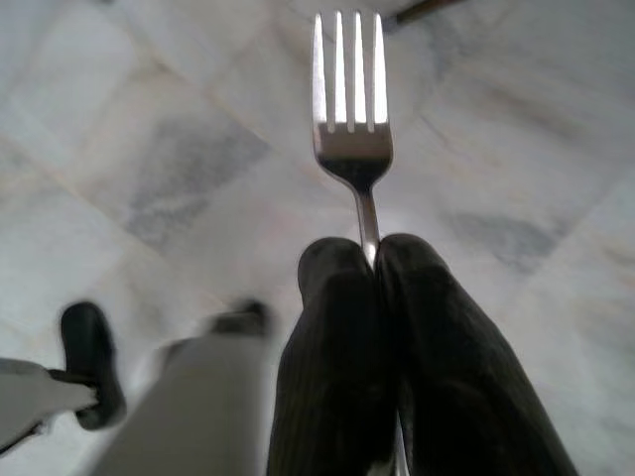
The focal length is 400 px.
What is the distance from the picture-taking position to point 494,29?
2.295 ft

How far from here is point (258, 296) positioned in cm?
64.1

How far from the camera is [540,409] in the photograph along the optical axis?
0.06 m

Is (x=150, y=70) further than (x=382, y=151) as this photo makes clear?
Yes

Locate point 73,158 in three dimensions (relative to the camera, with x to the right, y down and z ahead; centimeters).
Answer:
(-39.7, -12.5, 64.6)

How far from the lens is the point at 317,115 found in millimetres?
121

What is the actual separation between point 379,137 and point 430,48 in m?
0.66

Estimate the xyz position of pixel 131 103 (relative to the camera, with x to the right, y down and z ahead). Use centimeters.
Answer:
(-30.6, -21.5, 65.2)

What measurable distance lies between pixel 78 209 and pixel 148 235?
0.395 ft

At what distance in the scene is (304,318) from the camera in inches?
2.84

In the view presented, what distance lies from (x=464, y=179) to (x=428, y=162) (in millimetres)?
67

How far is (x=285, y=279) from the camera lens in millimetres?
643

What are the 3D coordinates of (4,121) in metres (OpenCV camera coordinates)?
(-0.510, -0.185, 0.647)

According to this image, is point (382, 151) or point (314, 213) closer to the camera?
point (382, 151)

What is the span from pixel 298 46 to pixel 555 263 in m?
0.56

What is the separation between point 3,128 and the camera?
2.121ft

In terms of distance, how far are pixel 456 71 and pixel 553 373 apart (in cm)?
52.3

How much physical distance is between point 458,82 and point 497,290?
349mm

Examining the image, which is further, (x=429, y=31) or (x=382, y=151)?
(x=429, y=31)

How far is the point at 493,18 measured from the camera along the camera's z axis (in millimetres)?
700

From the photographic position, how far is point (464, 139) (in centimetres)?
66.0
